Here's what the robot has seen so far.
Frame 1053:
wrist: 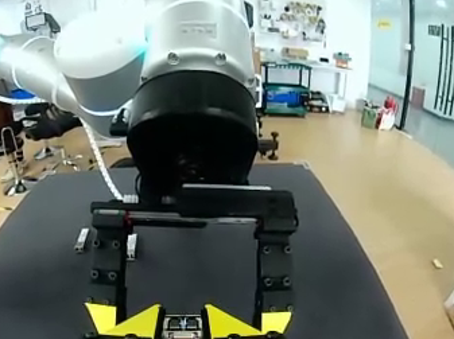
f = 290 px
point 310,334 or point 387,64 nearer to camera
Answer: point 310,334
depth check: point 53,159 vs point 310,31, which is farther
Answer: point 310,31
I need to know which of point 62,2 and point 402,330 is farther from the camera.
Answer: point 62,2
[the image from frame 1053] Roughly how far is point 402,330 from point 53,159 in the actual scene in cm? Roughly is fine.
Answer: 300 centimetres
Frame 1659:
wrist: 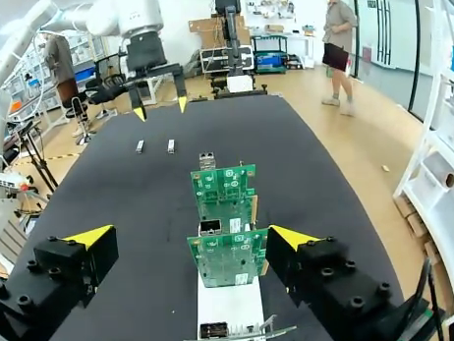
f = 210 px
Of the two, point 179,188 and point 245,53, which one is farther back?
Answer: point 245,53
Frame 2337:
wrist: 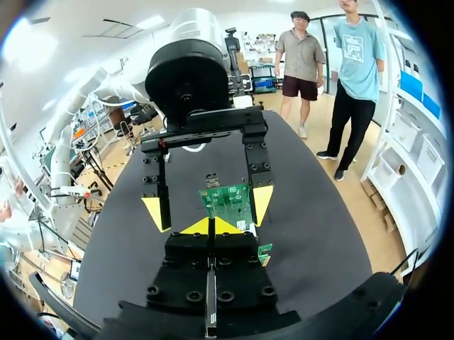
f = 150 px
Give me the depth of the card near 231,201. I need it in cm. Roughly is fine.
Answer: 18 centimetres
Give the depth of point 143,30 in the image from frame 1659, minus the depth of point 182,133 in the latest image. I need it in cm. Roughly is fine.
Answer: 17 centimetres
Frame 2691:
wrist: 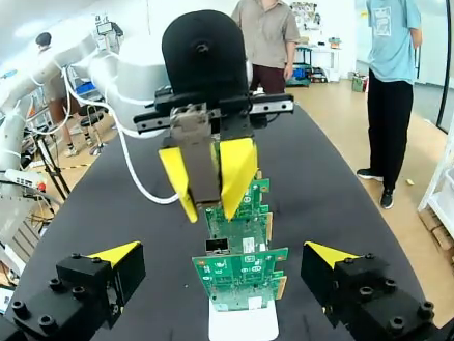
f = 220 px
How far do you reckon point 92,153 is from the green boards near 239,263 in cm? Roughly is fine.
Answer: 282 centimetres
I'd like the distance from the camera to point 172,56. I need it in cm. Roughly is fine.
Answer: 16 centimetres
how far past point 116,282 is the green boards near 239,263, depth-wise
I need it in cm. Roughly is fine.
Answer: 7 centimetres
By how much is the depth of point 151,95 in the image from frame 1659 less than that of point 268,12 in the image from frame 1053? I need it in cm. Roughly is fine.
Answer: 129 centimetres
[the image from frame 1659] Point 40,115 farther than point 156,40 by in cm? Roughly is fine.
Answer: 285 centimetres
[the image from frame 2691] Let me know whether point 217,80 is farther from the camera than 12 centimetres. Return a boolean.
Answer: true
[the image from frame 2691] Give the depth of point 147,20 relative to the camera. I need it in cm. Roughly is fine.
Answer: 307 centimetres
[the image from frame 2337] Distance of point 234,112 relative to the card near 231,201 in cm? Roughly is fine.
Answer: 10 centimetres
